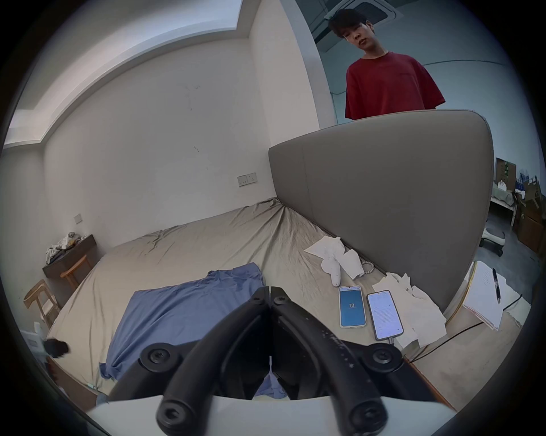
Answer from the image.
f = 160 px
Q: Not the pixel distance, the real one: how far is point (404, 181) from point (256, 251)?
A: 67.2 cm
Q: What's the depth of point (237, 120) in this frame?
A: 126.6 cm
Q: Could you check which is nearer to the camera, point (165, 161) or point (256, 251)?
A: Point (256, 251)
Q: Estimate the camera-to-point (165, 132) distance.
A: 111.6 cm
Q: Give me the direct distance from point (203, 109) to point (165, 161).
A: 58.1 cm
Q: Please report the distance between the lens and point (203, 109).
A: 115.0 cm
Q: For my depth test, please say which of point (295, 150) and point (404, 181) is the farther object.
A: Point (295, 150)
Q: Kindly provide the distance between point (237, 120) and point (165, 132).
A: 67.5 cm
